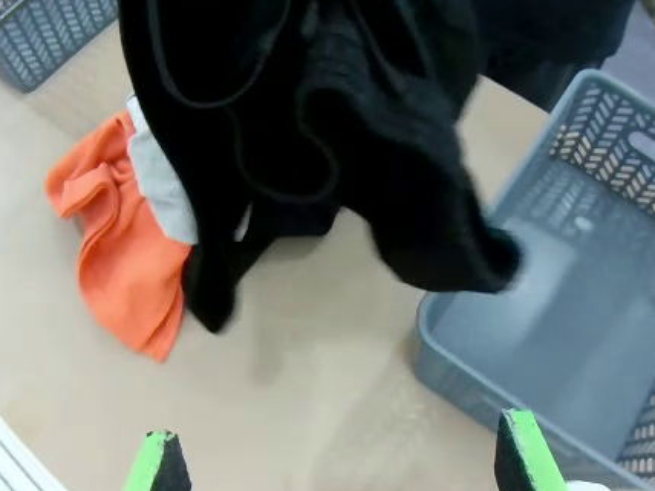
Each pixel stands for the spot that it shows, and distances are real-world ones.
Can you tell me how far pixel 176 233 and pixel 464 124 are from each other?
1.040 feet

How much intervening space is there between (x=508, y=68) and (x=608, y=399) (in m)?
0.528

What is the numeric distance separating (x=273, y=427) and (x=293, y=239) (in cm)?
17.2

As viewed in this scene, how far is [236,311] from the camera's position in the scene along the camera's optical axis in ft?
1.589

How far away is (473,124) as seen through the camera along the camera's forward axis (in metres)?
0.568

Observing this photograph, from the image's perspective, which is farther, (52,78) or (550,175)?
(52,78)

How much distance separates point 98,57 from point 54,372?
0.389 m

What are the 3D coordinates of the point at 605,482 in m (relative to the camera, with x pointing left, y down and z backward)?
(-0.200, 0.170, -0.342)

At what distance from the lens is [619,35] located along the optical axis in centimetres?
68.4

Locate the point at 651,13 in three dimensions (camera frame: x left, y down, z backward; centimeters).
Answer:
(-135.7, -103.1, -196.4)

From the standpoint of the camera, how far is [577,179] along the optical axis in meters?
0.534

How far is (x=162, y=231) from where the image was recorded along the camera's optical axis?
0.457m

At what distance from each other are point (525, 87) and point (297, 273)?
0.513m

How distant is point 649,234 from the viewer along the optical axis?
50.6cm

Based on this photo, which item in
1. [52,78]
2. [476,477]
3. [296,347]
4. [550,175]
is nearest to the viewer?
[476,477]

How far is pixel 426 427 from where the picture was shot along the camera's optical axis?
436 millimetres

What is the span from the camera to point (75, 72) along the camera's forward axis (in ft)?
2.041

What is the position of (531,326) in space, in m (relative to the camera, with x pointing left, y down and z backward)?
(-0.180, 0.070, -0.467)

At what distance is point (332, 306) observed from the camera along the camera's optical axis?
484mm

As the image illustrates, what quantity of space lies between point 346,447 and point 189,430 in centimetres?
13.2

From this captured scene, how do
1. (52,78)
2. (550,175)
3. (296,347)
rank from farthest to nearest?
(52,78)
(550,175)
(296,347)

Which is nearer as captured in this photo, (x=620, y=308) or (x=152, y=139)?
(x=152, y=139)

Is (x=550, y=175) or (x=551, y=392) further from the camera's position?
(x=550, y=175)
